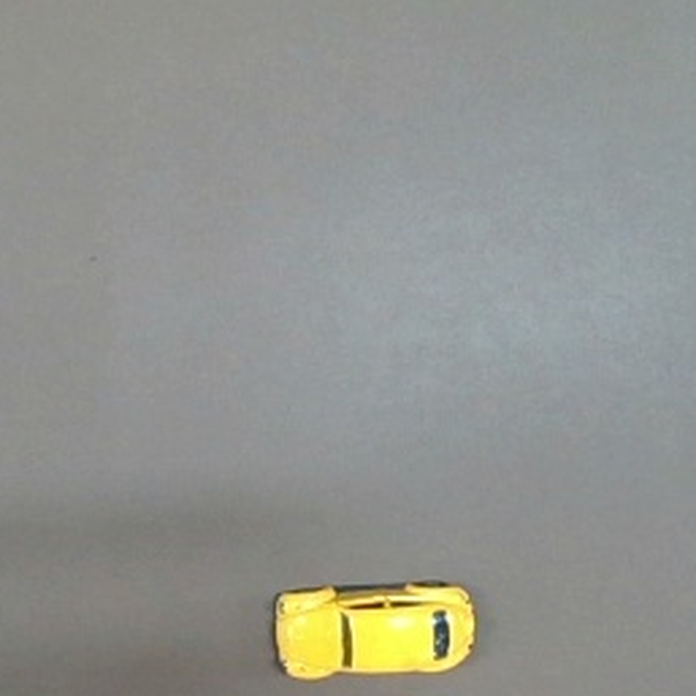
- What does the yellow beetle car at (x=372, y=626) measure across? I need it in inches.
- 1.8in
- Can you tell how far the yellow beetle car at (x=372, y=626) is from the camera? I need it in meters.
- 0.552m
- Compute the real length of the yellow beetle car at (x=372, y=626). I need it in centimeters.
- 10.6cm
